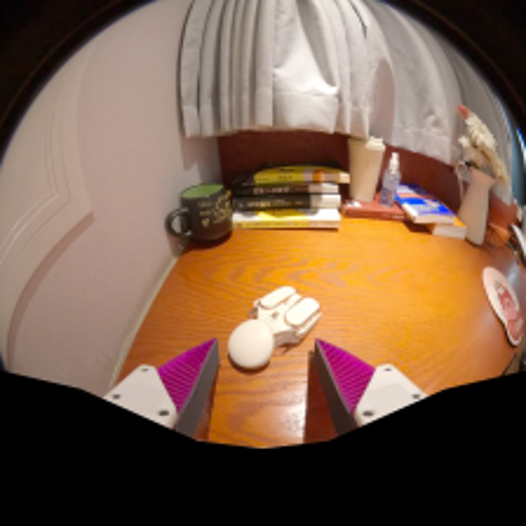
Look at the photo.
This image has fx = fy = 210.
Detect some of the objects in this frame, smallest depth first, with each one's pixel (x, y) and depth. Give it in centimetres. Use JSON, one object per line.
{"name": "white plastic device", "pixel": [142, 393], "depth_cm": 6.9}
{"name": "white plastic device", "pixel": [388, 390], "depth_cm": 7.0}
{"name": "white plastic device", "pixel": [280, 318], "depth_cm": 20.3}
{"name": "black mug", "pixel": [205, 214], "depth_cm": 31.9}
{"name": "book", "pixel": [421, 207], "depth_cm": 36.2}
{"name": "clear spray bottle", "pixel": [393, 174], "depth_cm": 36.2}
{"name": "white travel cup", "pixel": [365, 156], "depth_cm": 36.2}
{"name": "book", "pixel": [292, 217], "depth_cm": 38.6}
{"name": "book", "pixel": [278, 174], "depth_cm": 40.4}
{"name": "book", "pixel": [252, 203], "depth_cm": 40.5}
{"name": "book", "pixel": [351, 207], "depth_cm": 41.7}
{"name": "book", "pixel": [243, 184], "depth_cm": 41.8}

